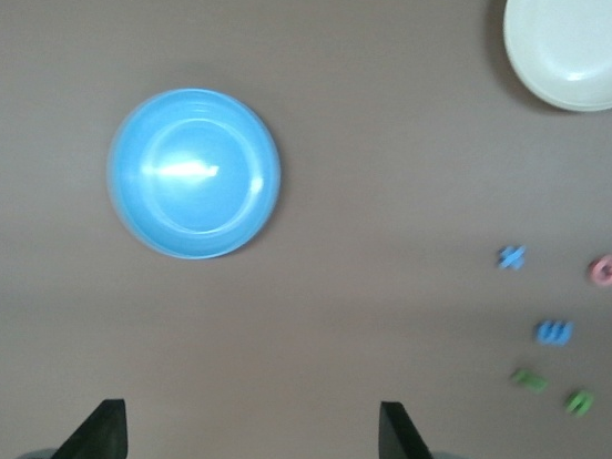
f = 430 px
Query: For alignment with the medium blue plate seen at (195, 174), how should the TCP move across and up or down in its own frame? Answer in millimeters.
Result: The sideways and vertical offset from the gripper's axis to the medium blue plate seen at (195, 174) is 93 millimeters left and 138 millimeters up.
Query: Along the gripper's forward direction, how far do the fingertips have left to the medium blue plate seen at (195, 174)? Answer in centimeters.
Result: I'd say 37.5 centimeters.
